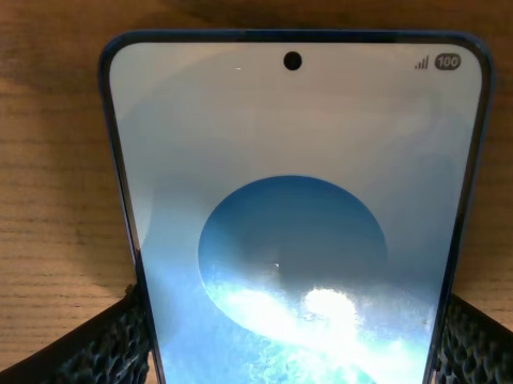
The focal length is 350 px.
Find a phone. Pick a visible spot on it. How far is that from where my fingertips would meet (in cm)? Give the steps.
Where the fingertips would meet: pixel (290, 315), depth ~ 9.5 cm
Phone: pixel (297, 134), depth ~ 6.8 cm
Forward = object depth - fingertip depth = 6.8 - 9.5 = -2.7 cm
Right of the fingertips ~ 0.2 cm
Down from the fingertips ~ -4.5 cm
Straight-line distance = sqrt(forward**2 + right**2 + down**2) = sqrt((-2.7)**2 + 0.2**2 + (-4.5)**2) = 5.3 cm
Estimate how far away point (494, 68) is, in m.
0.07
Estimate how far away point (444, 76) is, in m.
0.06
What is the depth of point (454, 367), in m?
0.08
